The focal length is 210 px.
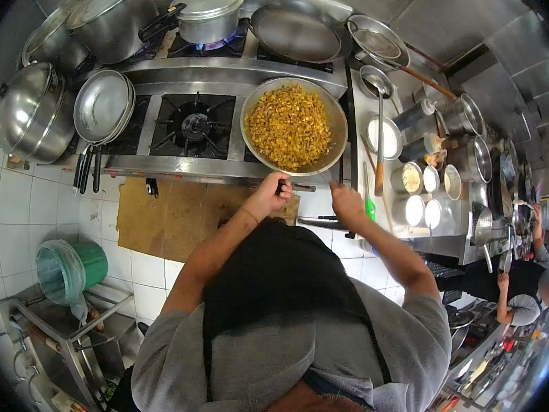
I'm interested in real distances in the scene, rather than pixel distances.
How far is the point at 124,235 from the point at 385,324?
1.483 m

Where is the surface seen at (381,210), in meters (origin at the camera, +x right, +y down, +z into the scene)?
(0.389, 0.018, 0.706)

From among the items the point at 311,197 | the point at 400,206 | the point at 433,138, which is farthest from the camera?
the point at 311,197

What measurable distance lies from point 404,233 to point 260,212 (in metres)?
0.573

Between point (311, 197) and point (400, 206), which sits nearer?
point (400, 206)

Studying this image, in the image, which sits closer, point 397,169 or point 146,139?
point 146,139

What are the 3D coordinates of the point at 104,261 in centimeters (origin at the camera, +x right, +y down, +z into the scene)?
(-120.4, 40.6, 110.3)

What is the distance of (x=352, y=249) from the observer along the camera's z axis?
148.6 cm

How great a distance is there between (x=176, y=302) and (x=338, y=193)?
1.414ft

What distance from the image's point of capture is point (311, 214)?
4.613 ft

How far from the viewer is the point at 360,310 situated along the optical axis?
0.809 ft

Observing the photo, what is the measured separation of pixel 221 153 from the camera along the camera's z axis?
0.701 m

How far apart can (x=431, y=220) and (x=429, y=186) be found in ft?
0.431

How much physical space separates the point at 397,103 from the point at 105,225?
184.4 centimetres

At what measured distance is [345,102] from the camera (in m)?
0.727

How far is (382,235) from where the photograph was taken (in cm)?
43.2

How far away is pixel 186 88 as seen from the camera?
68.5 cm

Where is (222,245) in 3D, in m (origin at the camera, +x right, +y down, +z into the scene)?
(-0.111, 0.086, 0.438)

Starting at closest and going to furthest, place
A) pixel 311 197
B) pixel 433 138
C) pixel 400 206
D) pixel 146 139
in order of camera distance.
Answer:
1. pixel 433 138
2. pixel 146 139
3. pixel 400 206
4. pixel 311 197

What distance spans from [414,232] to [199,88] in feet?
3.352

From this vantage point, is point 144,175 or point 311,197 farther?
point 311,197

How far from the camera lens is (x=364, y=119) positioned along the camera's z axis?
696mm

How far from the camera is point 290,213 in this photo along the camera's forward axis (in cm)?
139.1
